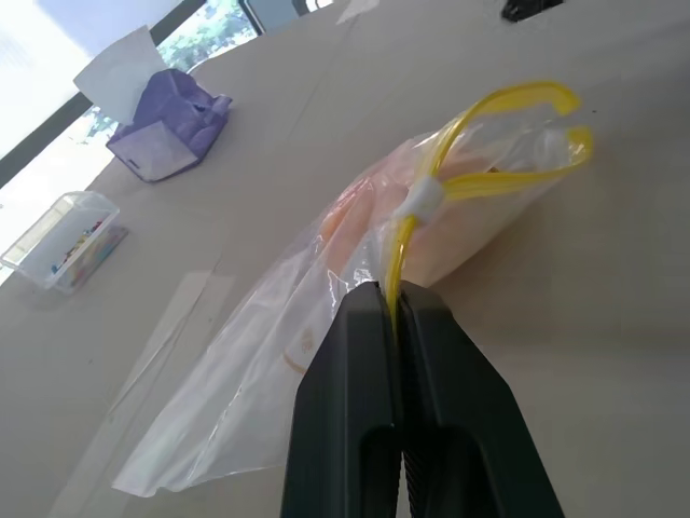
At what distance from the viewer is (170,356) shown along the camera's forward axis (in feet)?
0.888

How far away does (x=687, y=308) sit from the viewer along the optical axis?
0.468 ft

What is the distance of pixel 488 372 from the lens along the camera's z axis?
67 millimetres

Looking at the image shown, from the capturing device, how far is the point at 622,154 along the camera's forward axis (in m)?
0.195

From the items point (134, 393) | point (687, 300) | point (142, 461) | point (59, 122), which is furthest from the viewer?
point (59, 122)

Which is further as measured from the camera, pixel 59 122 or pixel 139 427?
pixel 59 122

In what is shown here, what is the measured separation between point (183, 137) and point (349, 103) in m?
0.182

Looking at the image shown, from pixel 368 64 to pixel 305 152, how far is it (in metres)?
0.129

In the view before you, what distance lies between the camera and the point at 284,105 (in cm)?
44.9

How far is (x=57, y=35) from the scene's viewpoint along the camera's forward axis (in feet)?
2.379

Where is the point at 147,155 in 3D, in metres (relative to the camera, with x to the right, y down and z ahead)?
(-0.214, -0.119, 0.461)

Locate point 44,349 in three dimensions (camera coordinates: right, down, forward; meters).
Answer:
(-0.257, 0.072, 0.363)

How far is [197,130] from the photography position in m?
0.451

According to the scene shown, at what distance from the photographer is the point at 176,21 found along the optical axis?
868 millimetres

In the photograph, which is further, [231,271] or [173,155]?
[173,155]

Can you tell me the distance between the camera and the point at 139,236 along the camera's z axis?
1.361 feet

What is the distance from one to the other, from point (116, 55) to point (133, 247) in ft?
0.669

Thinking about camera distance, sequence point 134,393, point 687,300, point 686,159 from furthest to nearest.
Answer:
point 134,393 → point 686,159 → point 687,300

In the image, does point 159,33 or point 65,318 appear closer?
point 65,318

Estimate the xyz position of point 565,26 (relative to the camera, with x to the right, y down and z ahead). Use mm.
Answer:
(151, -163, 285)

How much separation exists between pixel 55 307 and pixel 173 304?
7.19 inches

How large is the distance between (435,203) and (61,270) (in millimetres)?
405
